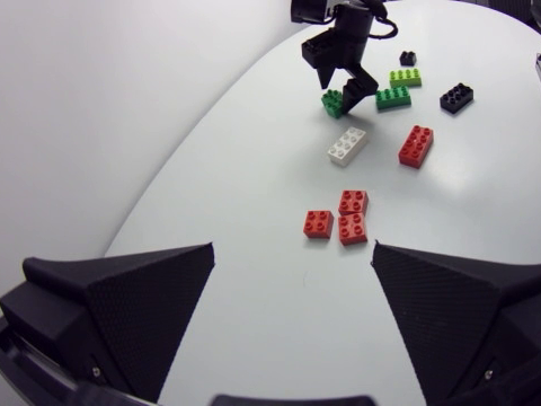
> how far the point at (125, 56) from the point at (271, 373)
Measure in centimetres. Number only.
75.6
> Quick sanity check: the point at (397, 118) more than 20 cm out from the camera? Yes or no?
yes
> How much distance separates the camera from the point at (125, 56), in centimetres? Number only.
52.7
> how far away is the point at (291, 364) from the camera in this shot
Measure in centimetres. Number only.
25.3
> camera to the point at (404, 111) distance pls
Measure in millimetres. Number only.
371
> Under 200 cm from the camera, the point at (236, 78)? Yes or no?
yes
